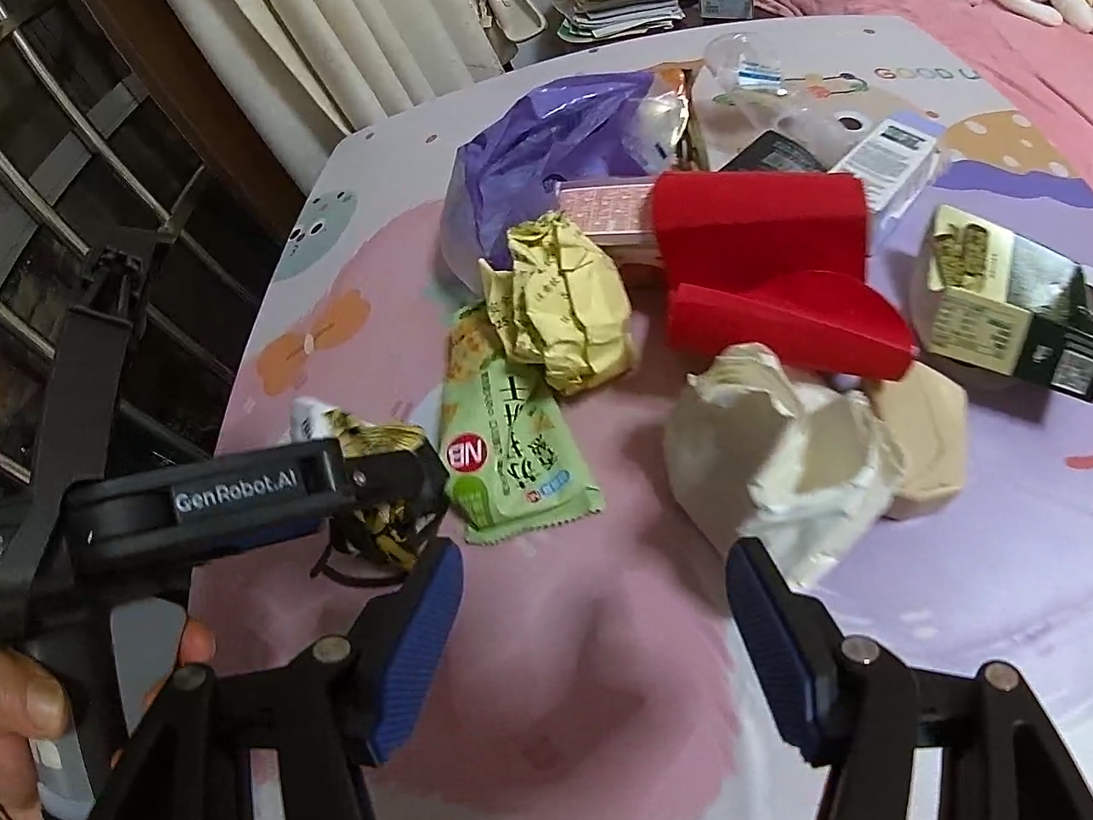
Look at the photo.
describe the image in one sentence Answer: A gripper's dark jaws reach over a table with a colourful cartoon print, cluttered with crumpled paper, wrappers, bags and small boxes, while a second device labelled GenRobot.AI comes in from the left.
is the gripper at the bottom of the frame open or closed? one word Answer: Open
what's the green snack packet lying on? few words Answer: The patterned tablecloth
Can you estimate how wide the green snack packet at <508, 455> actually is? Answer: approx. 5.6 cm
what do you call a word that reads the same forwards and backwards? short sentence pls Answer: It's called a palindrome.
